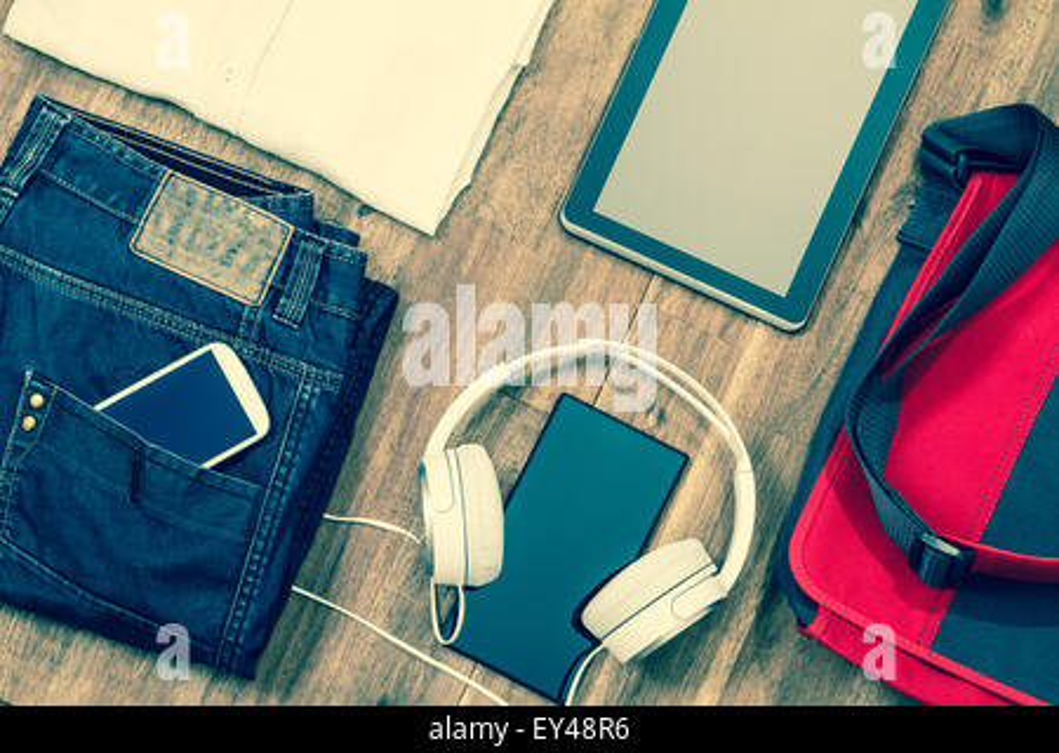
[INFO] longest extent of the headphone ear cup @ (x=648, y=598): 8 cm
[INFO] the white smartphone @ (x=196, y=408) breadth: 7 cm
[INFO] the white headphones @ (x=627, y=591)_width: 20 cm
